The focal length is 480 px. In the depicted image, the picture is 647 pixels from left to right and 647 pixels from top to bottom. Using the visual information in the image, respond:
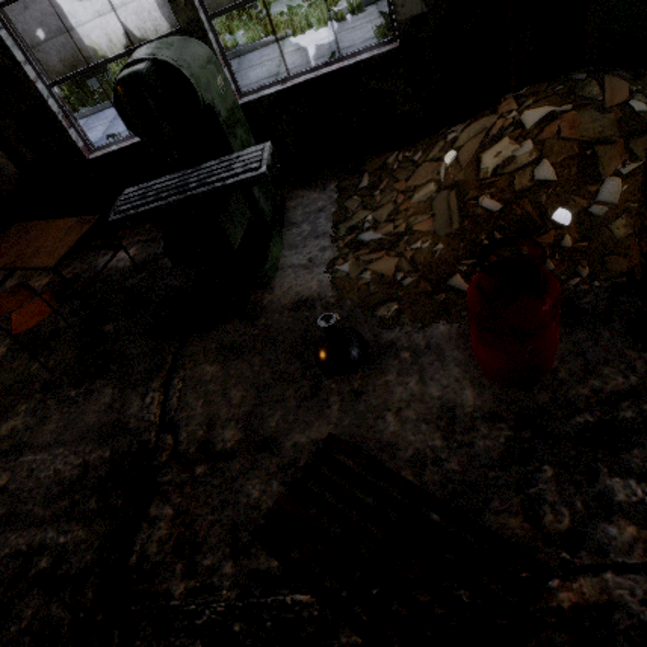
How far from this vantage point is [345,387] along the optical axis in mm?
3473

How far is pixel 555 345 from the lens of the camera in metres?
2.89

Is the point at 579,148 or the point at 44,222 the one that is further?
the point at 44,222

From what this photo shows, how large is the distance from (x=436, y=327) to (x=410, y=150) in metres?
2.36

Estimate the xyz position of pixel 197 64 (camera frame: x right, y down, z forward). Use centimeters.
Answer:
(-103, -210, 388)

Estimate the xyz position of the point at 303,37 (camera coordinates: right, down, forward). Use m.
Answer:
(-0.44, -5.86, 9.96)

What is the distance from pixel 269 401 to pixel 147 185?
7.31ft

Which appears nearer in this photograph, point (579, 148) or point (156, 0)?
point (579, 148)

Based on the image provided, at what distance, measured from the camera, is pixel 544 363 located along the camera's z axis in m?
2.90

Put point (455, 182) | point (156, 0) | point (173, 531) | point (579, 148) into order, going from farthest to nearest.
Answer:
1. point (156, 0)
2. point (455, 182)
3. point (579, 148)
4. point (173, 531)

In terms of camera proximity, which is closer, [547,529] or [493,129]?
[547,529]

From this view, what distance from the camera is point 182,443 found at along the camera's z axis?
356 cm

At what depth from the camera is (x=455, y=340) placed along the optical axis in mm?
3469

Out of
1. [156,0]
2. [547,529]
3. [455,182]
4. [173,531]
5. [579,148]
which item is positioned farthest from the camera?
[156,0]

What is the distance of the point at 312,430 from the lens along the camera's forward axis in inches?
130

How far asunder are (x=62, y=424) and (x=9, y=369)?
4.54 feet

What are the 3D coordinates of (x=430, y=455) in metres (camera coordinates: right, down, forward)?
(0.63, 0.80, 2.95)

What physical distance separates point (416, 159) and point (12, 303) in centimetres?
402

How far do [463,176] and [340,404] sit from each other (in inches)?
89.3

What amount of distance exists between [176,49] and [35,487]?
12.0 feet

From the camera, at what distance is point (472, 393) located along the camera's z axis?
10.3ft

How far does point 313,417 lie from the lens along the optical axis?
3.37m

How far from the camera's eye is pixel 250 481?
3.18m
